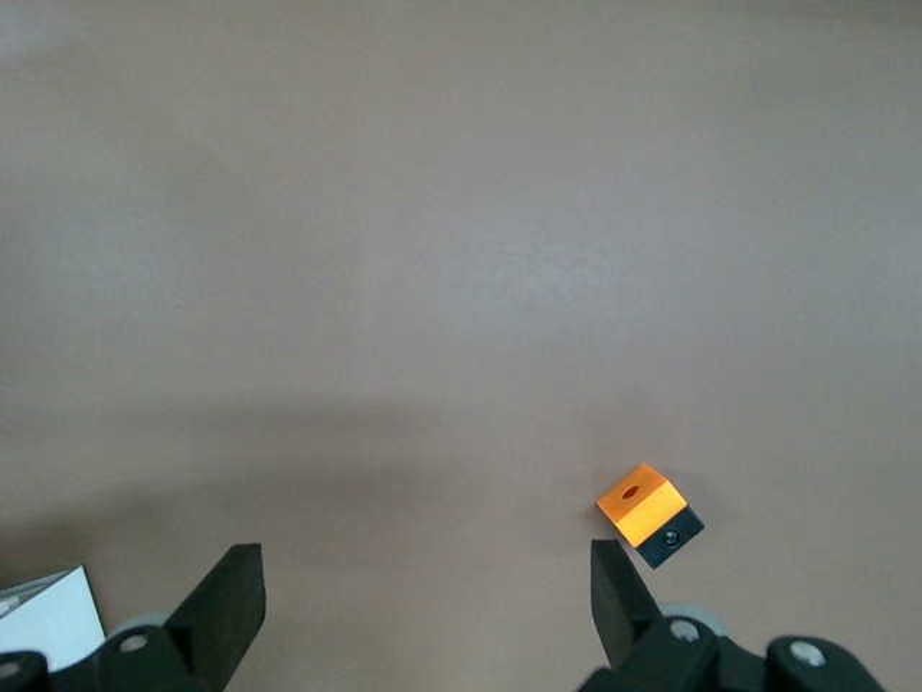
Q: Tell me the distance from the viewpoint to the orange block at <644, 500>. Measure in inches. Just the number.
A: 22.2
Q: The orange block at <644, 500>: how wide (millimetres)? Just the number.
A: 69
